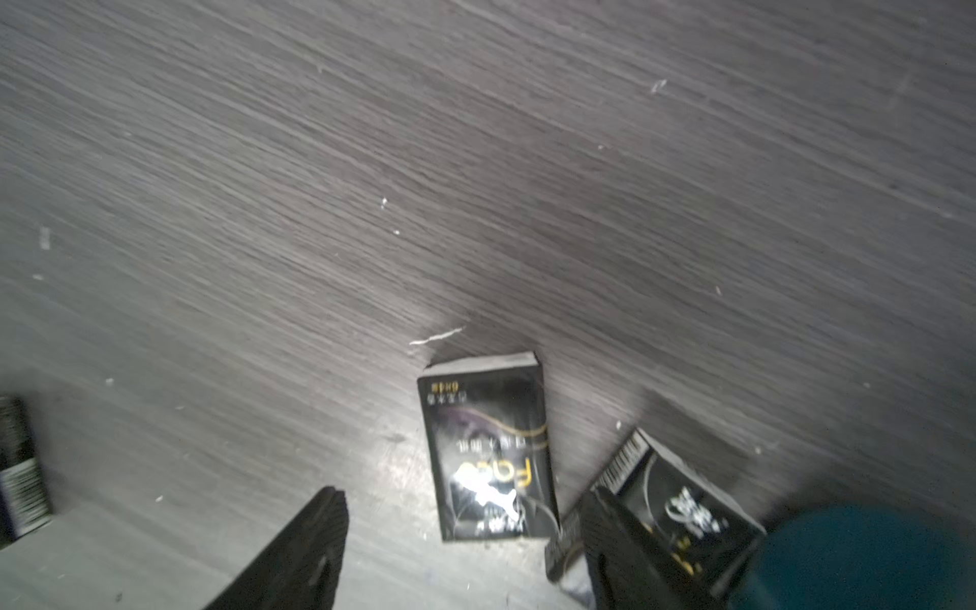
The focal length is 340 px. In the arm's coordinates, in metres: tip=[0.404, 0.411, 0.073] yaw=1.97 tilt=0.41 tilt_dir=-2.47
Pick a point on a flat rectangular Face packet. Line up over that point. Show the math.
Flat rectangular Face packet: pixel (488, 449)
Going straight down, the gripper lands at: (483, 447)
Offset right in the picture ≈ 0.002 m
Offset up in the picture ≈ -0.001 m
Picture right, in the arm's axes = (cos(yaw), sin(yaw)) = (cos(1.97), sin(1.97)) = (-0.389, 0.921)
Picture up, in the arm's axes = (-sin(yaw), cos(yaw)) = (-0.921, -0.389)
Move = offset right × picture right + offset up × picture up = 0.002 × (-0.389, 0.921) + (-0.001) × (-0.921, -0.389) = (0.000, 0.002) m
Target = tip + move = (0.404, 0.411) + (0.000, 0.002) = (0.404, 0.413) m
Distance to move = √(0.000² + 0.002²) = 0.002 m
Already lined up (within 0.02 m)? 0.002 < 0.02, so yes
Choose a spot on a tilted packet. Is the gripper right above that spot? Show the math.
Tilted packet: pixel (671, 507)
Going straight down, the gripper lands at: (483, 447)
Offset right in the picture ≈ 0.068 m
Offset up in the picture ≈ -0.018 m
Picture right, in the arm's axes = (cos(yaw), sin(yaw)) = (cos(1.97), sin(1.97)) = (-0.389, 0.921)
Picture up, in the arm's axes = (-sin(yaw), cos(yaw)) = (-0.921, -0.389)
Move = offset right × picture right + offset up × picture up = 0.068 × (-0.389, 0.921) + (-0.018) × (-0.921, -0.389) = (-0.010, 0.070) m
Target = tip + move = (0.404, 0.411) + (-0.010, 0.070) = (0.394, 0.481) m
Distance to move = √((-0.010)² + 0.070²) = 0.071 m
Lined up (within 0.02 m)? 0.071 ≥ 0.02, so no
